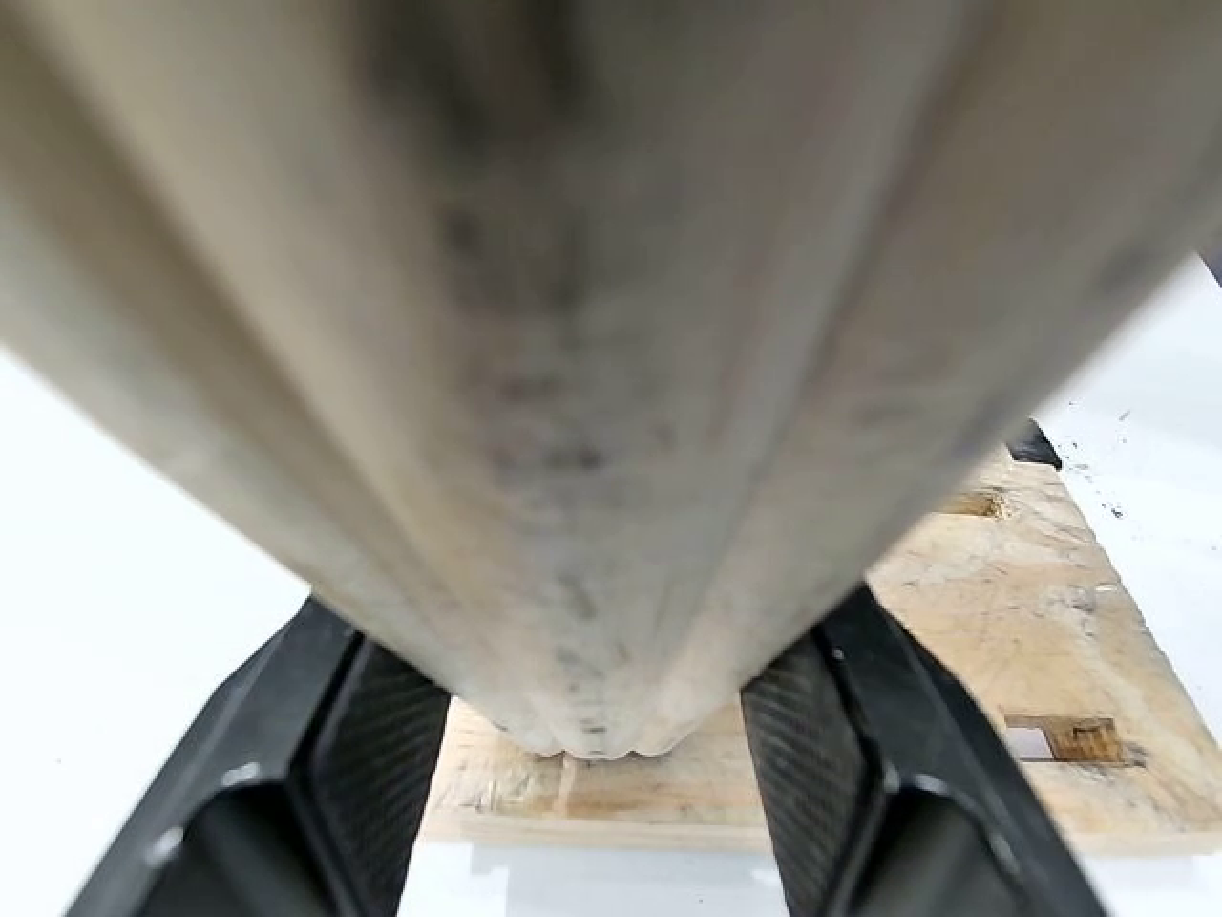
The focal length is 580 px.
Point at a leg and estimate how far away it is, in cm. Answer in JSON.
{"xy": [575, 383], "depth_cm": 3.7}
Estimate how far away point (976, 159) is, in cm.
2.9
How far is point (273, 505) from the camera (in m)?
0.04
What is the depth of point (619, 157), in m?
0.03
